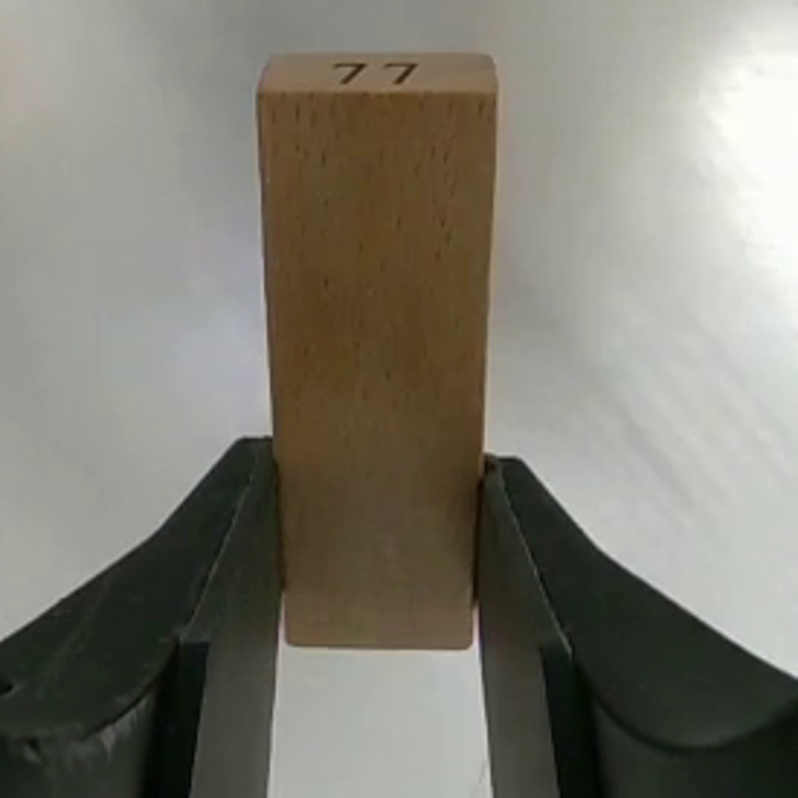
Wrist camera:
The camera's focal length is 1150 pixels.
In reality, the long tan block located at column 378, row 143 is 0.023 meters wide.
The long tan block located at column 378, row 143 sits 0.111 meters from the camera.
